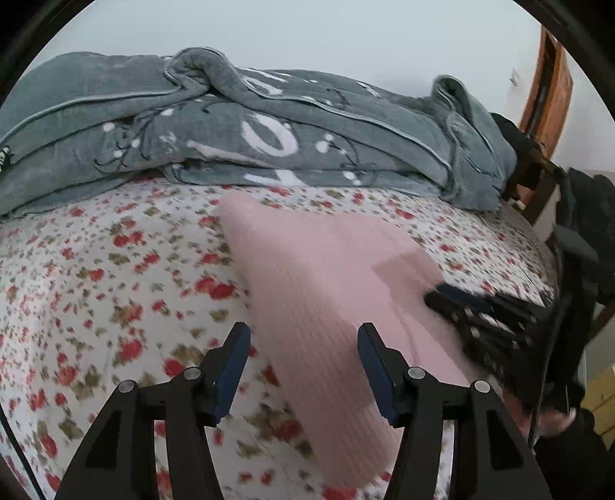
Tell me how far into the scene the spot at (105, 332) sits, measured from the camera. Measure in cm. 15.0
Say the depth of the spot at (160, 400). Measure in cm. 6.2
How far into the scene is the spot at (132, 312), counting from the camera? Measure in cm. 17.3
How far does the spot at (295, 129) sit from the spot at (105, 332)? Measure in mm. 375
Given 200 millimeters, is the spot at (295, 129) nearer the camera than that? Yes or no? no
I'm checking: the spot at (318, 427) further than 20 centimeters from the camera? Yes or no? no
